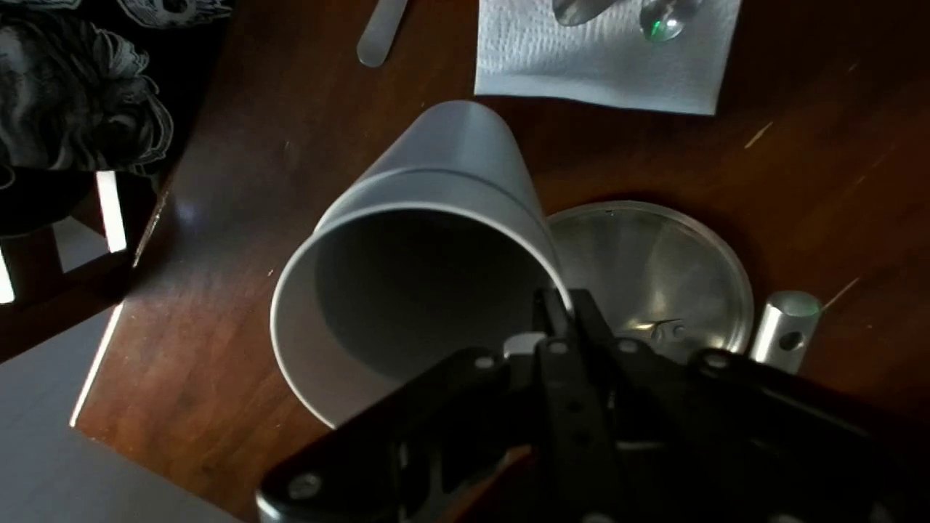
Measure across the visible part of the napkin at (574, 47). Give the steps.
Real size ≈ 14.2 cm
Endpoints: (478, 42), (727, 57)
Apparent size = sqrt((727 - 478)^2 + (57 - 42)^2) = 249 px
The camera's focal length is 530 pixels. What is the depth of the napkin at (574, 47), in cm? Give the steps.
Depth = focal length * real size / apparent size = 530 * 14.2 / 249 = 30.2 cm
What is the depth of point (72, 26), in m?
0.307
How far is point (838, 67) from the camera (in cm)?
30.0
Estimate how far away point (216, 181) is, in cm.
39.7
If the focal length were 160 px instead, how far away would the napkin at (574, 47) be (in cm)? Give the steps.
Depth = focal length * real size / apparent size = 160 * 14.2 / 249 = 9.1 cm
